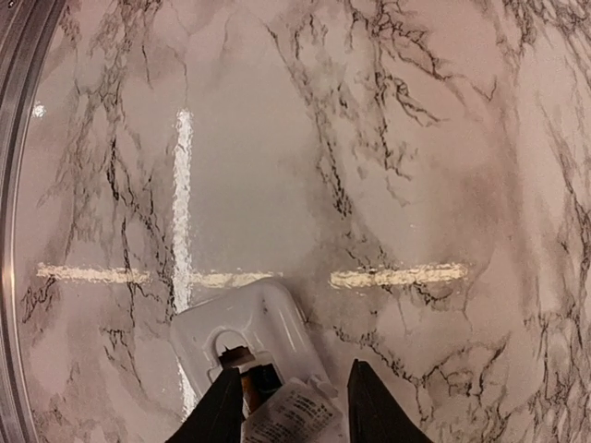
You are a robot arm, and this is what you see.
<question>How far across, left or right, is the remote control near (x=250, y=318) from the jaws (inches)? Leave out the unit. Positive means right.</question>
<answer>-0.6</answer>
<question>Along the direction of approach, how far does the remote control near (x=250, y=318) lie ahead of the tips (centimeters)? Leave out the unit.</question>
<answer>1.6</answer>
